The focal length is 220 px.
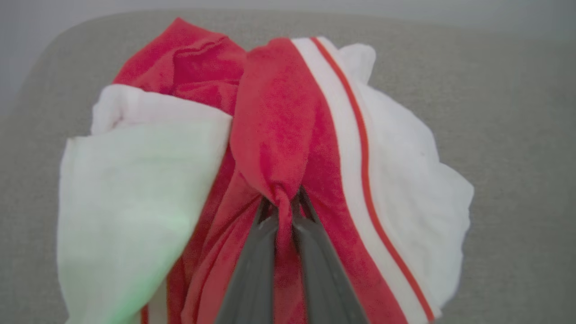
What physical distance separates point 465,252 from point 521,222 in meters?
0.06

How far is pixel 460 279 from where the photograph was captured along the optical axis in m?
0.16

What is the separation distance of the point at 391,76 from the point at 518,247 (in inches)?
7.46

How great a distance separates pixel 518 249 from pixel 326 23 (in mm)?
300

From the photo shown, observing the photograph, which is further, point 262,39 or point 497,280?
point 262,39

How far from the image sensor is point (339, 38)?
26.7 cm

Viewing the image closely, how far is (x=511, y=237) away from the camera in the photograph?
170 mm

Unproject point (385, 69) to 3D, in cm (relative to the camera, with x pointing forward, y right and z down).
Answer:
(24.5, 11.0, -9.5)

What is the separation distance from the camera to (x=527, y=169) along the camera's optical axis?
0.20 metres

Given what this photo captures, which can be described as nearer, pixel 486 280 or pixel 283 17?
pixel 486 280

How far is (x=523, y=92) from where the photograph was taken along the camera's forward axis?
0.783ft

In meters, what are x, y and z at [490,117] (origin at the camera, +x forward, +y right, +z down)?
(0.219, 0.208, -0.038)

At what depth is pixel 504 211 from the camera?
0.18 m

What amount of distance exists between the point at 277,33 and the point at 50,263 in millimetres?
311

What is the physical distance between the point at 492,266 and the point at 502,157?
4.00 inches

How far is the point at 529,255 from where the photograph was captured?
16.4 centimetres

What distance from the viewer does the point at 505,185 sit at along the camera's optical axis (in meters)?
0.19

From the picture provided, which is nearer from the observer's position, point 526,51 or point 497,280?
point 497,280

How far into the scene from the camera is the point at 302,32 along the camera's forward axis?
0.27 metres

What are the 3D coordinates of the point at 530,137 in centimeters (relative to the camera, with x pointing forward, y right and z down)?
(21.0, 24.6, -1.7)

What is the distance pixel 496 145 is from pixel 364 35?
0.608 ft
